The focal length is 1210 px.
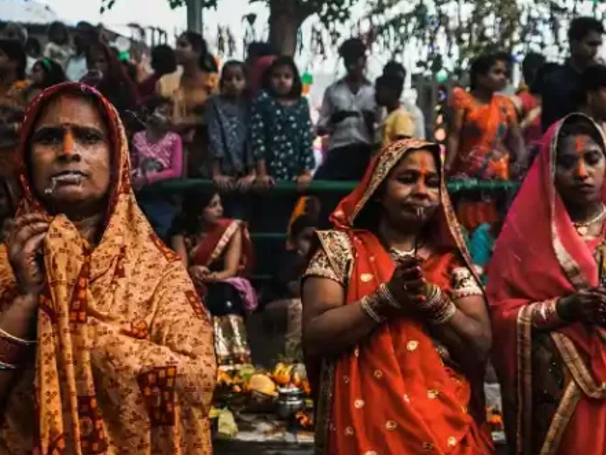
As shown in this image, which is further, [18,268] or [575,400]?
[575,400]

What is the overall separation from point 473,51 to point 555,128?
17424mm

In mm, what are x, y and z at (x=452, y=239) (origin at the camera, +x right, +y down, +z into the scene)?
(610, 50, 4919)

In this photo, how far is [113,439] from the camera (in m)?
3.01

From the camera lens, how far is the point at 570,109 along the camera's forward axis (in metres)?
8.58

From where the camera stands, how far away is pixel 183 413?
3094 millimetres

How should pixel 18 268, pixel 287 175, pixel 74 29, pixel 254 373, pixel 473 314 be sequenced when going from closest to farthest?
1. pixel 18 268
2. pixel 473 314
3. pixel 254 373
4. pixel 287 175
5. pixel 74 29

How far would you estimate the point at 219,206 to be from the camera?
30.2 feet

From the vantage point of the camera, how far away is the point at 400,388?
183 inches

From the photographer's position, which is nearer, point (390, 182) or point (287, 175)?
point (390, 182)

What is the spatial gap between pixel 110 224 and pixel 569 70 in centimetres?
629

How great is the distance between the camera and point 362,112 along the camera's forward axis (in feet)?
34.6

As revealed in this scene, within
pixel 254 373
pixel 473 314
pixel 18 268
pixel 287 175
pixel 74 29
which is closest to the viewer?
pixel 18 268

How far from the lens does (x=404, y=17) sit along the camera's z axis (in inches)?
868

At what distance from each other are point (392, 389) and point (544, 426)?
0.87 m

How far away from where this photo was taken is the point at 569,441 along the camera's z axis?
198 inches

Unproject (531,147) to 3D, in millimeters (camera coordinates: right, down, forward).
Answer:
(1901, -664, 10076)

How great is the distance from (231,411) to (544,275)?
3.14 metres

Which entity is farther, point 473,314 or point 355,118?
point 355,118

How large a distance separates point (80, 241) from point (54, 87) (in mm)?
496

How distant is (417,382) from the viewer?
15.4 ft

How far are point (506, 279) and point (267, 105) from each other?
4.82m

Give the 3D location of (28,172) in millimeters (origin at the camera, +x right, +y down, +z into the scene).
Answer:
(-736, -147, 3267)
